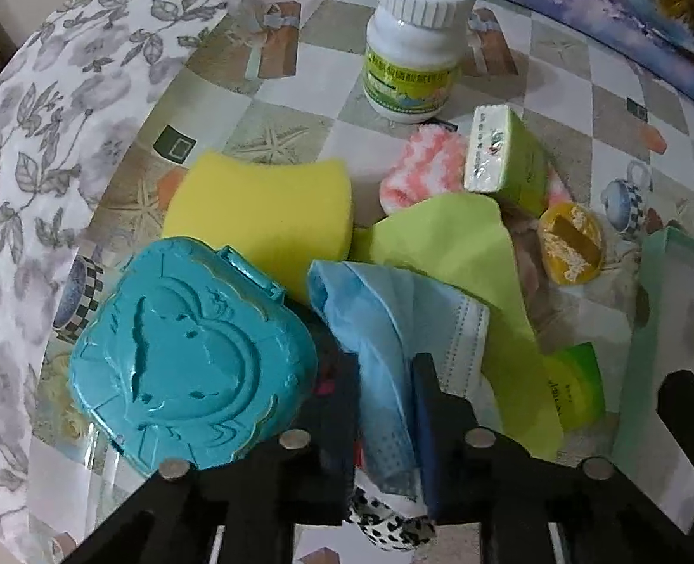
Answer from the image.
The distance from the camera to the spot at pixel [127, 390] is 11.3 cm.
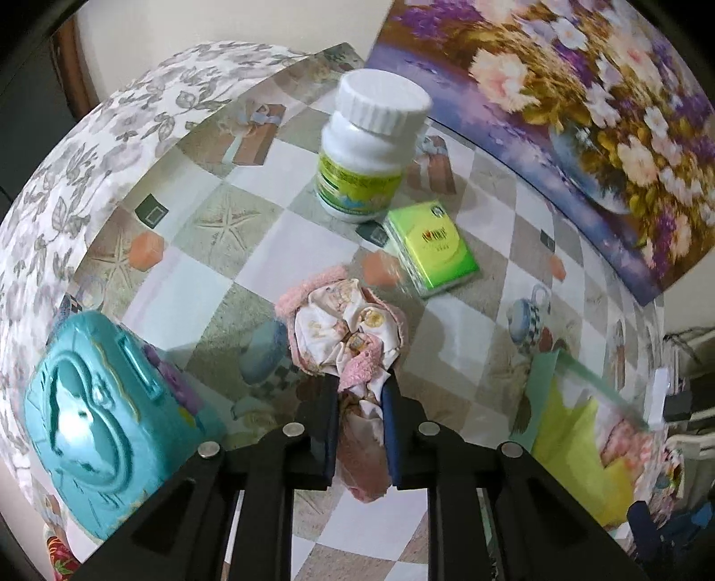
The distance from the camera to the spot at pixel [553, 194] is 26.7 cm.
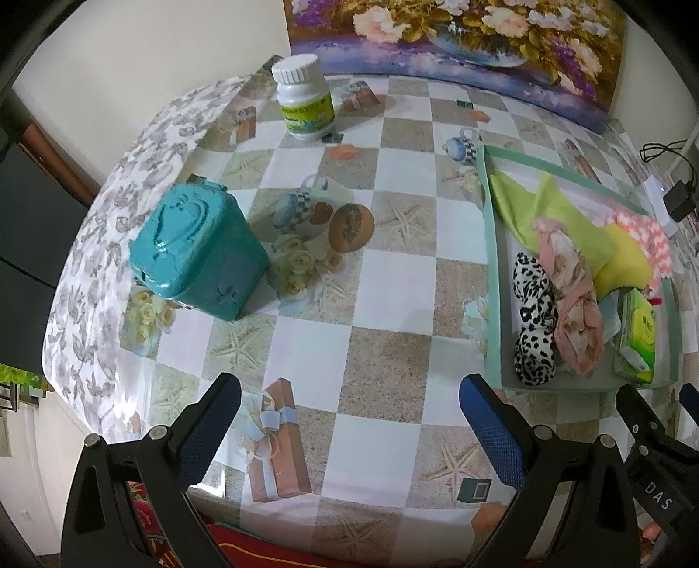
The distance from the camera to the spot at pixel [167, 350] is 21.3 cm.
